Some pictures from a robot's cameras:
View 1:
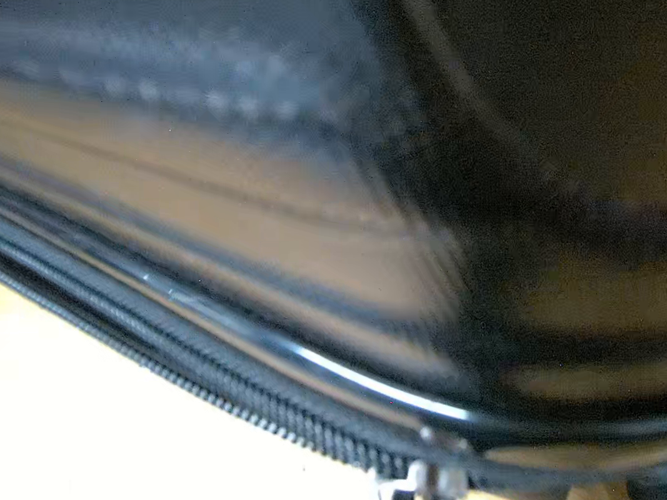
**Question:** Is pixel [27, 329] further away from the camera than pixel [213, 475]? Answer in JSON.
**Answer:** {"value": true}

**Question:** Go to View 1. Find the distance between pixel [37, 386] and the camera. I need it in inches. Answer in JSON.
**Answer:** {"value_in": 9.0}

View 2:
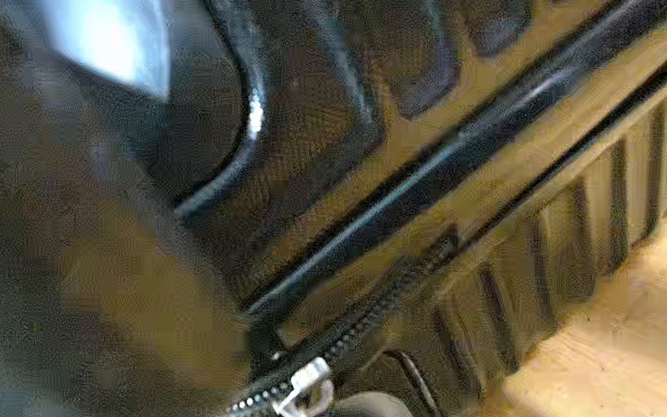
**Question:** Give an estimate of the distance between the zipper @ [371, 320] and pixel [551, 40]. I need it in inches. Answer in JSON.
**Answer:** {"value_in": 2.8}

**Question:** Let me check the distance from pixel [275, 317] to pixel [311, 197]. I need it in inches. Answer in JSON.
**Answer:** {"value_in": 1.0}

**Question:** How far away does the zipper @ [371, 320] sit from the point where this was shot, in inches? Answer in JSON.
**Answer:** {"value_in": 3.7}

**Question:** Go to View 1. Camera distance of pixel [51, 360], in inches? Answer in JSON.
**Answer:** {"value_in": 9.3}

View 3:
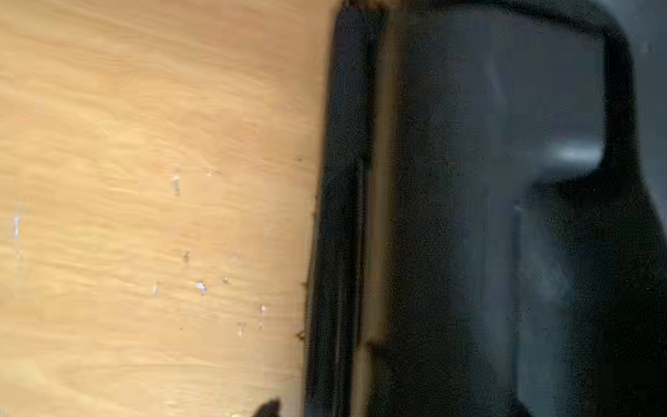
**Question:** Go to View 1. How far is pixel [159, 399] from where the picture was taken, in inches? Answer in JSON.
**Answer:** {"value_in": 8.1}

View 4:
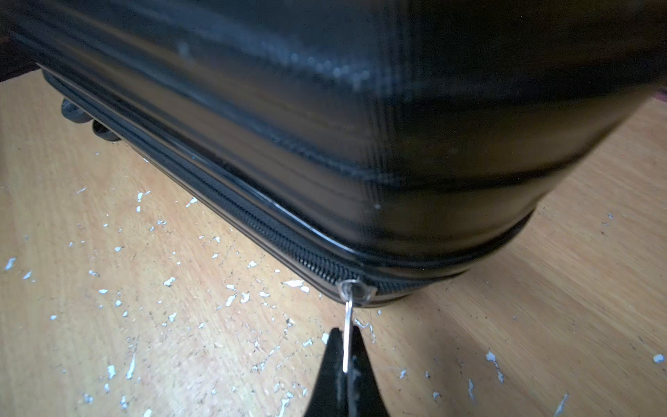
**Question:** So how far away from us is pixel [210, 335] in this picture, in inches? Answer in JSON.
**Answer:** {"value_in": 6.9}

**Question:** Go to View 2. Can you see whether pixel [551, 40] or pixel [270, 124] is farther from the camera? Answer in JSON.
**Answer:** {"value": "pixel [551, 40]"}

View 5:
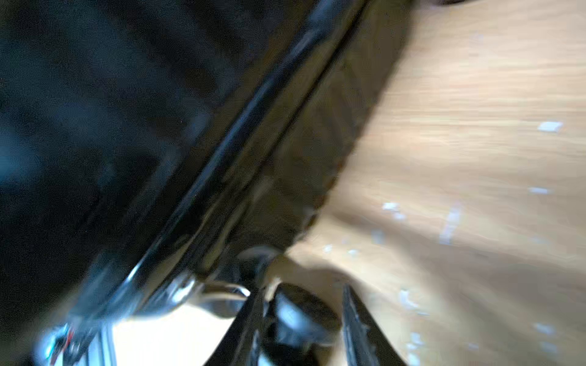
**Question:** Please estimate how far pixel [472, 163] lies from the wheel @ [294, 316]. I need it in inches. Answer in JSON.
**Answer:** {"value_in": 6.3}

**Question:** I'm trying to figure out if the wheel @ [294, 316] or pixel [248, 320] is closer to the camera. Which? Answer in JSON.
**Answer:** {"value": "pixel [248, 320]"}

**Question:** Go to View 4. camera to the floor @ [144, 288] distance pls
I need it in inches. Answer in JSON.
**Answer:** {"value_in": 7.7}

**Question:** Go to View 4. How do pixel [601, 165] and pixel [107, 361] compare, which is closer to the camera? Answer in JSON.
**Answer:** {"value": "pixel [107, 361]"}

